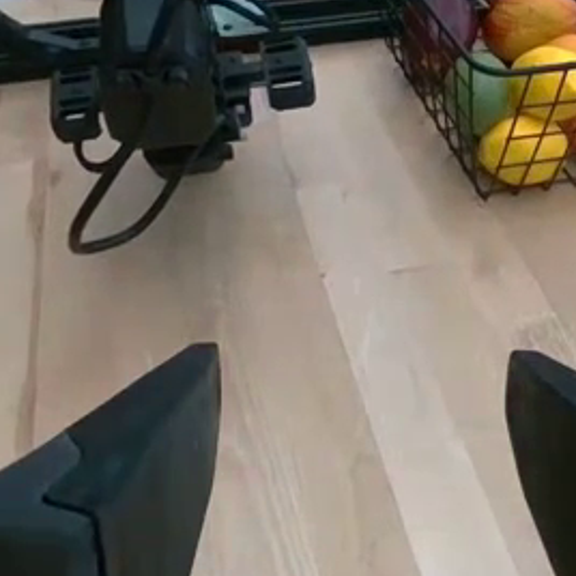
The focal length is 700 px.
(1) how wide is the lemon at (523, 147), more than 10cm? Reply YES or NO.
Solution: NO
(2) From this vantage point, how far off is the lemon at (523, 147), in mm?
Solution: About 506mm
